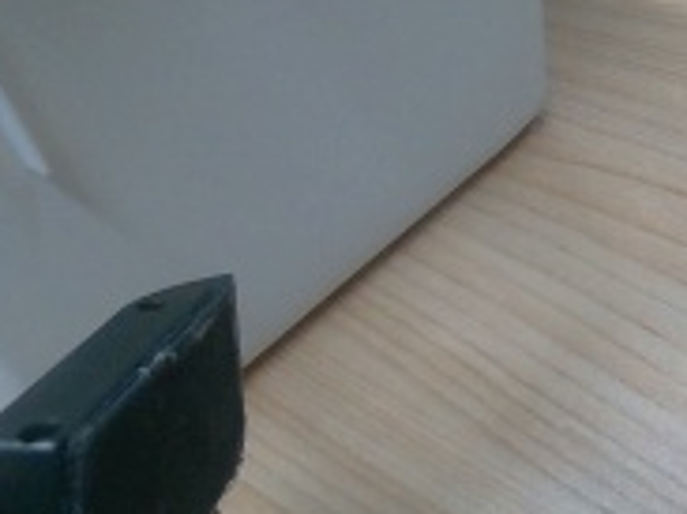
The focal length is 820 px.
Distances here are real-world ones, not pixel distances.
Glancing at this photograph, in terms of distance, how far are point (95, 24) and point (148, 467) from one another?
0.251 ft

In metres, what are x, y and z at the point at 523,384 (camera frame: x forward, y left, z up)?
(0.161, -0.037, -0.026)

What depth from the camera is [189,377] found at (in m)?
0.085

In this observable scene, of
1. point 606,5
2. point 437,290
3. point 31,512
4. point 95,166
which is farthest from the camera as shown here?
point 606,5

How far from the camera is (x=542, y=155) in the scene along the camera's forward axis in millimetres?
215

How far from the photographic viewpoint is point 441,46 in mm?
182

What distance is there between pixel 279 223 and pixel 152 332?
85mm

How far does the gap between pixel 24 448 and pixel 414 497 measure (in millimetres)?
96

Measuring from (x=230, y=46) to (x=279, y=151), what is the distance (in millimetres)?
24

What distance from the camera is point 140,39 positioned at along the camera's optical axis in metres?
0.134

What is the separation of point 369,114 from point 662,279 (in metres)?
0.073

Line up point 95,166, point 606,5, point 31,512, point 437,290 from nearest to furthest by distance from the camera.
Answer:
1. point 31,512
2. point 95,166
3. point 437,290
4. point 606,5

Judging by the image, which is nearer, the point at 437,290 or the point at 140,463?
the point at 140,463

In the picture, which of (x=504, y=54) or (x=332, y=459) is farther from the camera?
(x=504, y=54)

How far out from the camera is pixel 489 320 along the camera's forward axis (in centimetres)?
17.6

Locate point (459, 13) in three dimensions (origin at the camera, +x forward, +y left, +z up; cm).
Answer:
(18.2, -2.6, 5.4)

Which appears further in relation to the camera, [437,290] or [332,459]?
[437,290]

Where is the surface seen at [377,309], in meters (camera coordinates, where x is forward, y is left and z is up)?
(0.188, -0.008, -0.012)

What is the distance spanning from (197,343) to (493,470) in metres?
0.081

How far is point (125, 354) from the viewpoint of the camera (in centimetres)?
8.0

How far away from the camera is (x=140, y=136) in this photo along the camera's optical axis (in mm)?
141

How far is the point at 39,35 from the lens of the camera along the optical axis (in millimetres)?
124

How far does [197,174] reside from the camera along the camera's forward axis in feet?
0.497
